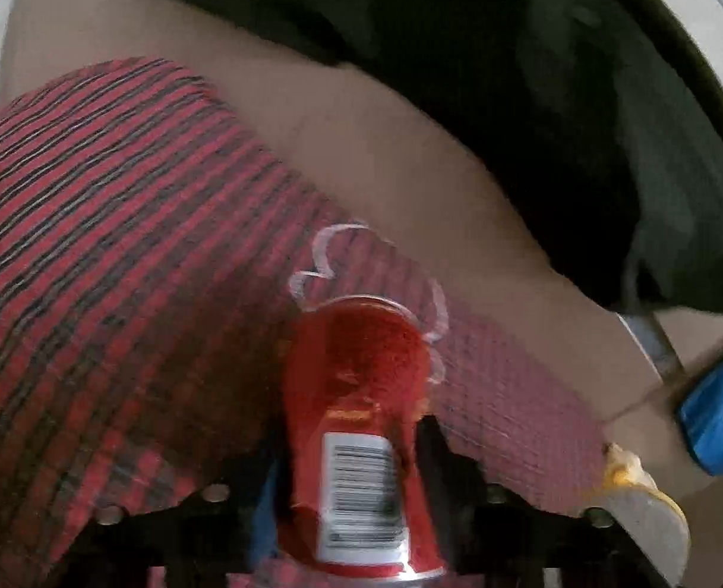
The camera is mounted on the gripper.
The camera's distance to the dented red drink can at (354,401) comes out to 11.0 cm.
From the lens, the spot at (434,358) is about 23.0 cm away.
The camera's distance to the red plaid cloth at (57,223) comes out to 12.9 cm.
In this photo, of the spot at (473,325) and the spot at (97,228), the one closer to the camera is the spot at (97,228).
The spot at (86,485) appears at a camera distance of 8.4 cm.
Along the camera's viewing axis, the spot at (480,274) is 28.5 cm out.
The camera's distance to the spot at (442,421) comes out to 20.1 cm.
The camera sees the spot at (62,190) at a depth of 13.7 cm.
